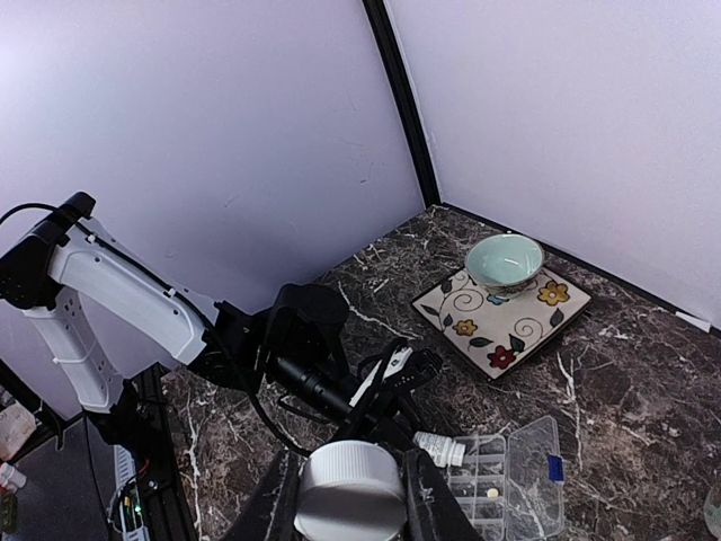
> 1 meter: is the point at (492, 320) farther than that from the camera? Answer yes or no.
no
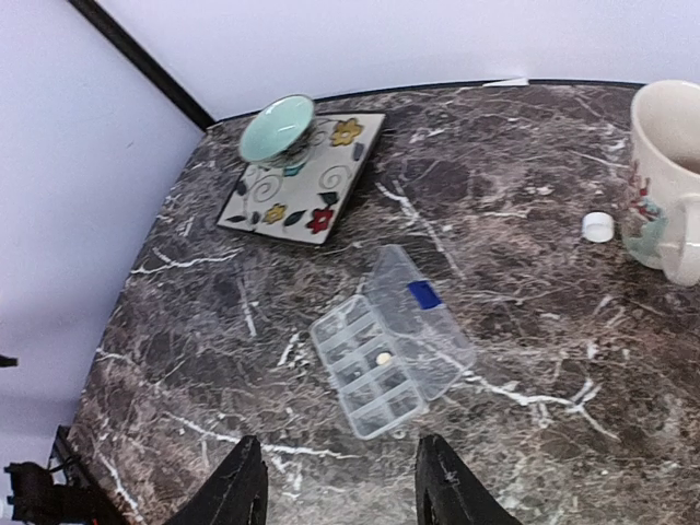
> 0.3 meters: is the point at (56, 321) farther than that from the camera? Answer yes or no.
yes
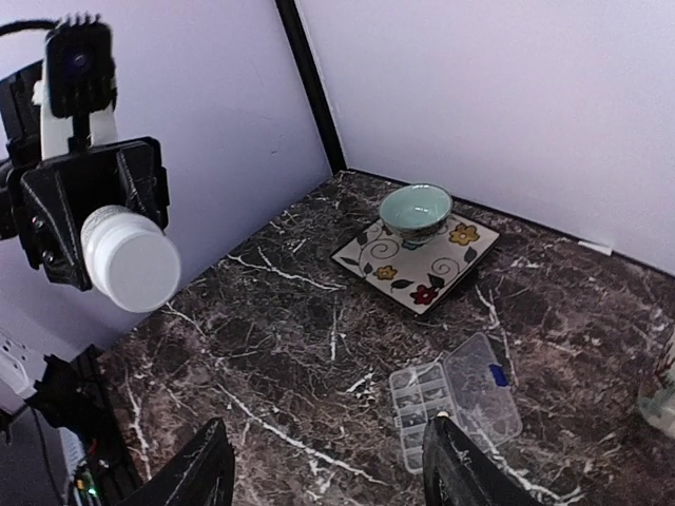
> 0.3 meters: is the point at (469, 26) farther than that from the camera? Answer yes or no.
yes
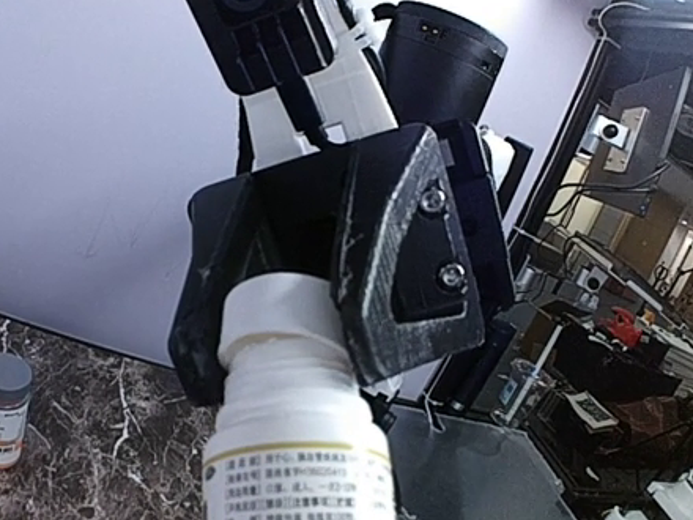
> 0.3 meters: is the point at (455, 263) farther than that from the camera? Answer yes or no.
no
